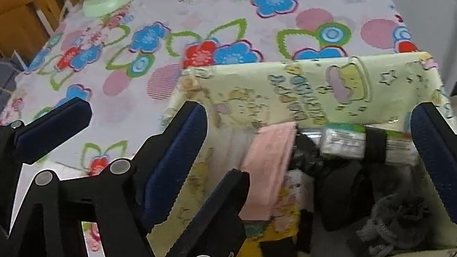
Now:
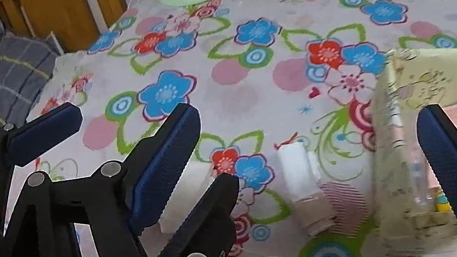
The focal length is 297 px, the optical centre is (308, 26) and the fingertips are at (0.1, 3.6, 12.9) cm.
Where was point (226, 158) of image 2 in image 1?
[99, 166]
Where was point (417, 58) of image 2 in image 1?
[215, 77]
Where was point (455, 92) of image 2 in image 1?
[282, 109]
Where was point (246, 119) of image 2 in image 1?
[118, 129]
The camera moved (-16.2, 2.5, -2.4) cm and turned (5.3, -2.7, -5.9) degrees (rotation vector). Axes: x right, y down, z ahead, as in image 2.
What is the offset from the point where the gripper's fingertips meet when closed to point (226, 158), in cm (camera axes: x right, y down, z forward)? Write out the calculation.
Match in image 1: (99, 166)
Lens distortion: too large to triangulate
Depth: about 27.2 cm
Right of the camera: about -8.3 cm
Down from the camera: about 13.3 cm
From the fingertips = (right, down, depth) - fingertips = (-8.3, 13.3, 27.2) - (0.1, 3.6, 12.9) = (-8.4, 9.7, 14.3) cm
Would the fingertips close on that exact spot? no
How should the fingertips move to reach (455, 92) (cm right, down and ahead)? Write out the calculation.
Match in image 1: (282, 109)
Lens distortion: too large to triangulate
Depth: about 25.9 cm
Right of the camera: about 14.3 cm
Down from the camera: about 6.4 cm
From the fingertips = (right, down, depth) - fingertips = (14.3, 6.4, 25.9) - (0.1, 3.6, 12.9) = (14.2, 2.8, 13.0) cm
Would the fingertips close on that exact spot? no
